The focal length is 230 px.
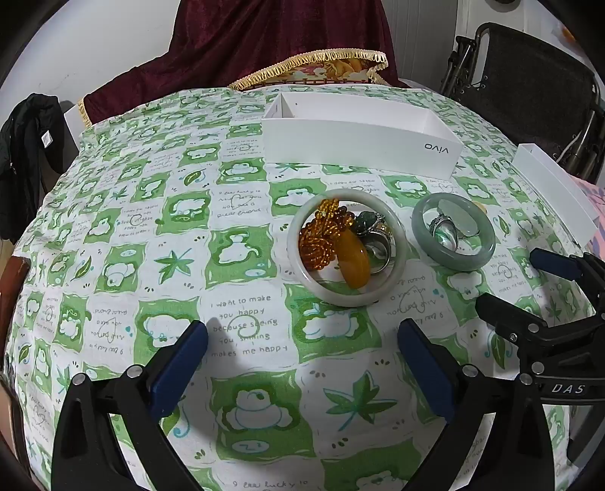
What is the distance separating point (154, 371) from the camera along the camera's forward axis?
64 mm

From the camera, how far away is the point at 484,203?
17.5 cm

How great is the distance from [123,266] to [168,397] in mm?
116

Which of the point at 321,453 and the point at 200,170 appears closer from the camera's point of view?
the point at 321,453

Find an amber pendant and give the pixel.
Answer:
(354,261)

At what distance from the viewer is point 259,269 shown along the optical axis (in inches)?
5.31

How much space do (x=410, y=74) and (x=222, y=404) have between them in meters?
1.02

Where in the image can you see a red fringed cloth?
(265, 38)

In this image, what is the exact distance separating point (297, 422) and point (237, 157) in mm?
224

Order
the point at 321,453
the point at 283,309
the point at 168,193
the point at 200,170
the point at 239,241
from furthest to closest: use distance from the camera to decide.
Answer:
the point at 200,170 → the point at 168,193 → the point at 239,241 → the point at 283,309 → the point at 321,453

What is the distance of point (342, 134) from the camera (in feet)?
0.57

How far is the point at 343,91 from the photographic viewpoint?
1.180ft

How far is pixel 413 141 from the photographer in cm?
17.2

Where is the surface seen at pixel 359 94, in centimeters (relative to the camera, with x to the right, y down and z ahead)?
(10.6, -30.5, 35.0)

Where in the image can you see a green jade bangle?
[469,261]

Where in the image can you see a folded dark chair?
(529, 94)

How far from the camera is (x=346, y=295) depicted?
117 mm

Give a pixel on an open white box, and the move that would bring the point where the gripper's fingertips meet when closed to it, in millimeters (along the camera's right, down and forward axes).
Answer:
[359,140], offset (48, -134, 45)

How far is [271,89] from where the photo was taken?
367 mm

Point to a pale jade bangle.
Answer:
[303,264]

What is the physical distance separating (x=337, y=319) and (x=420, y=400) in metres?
0.06

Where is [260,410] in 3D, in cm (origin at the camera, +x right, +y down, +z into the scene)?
(-1.9, 6.9, 8.7)

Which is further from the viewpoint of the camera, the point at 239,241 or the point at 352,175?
the point at 352,175
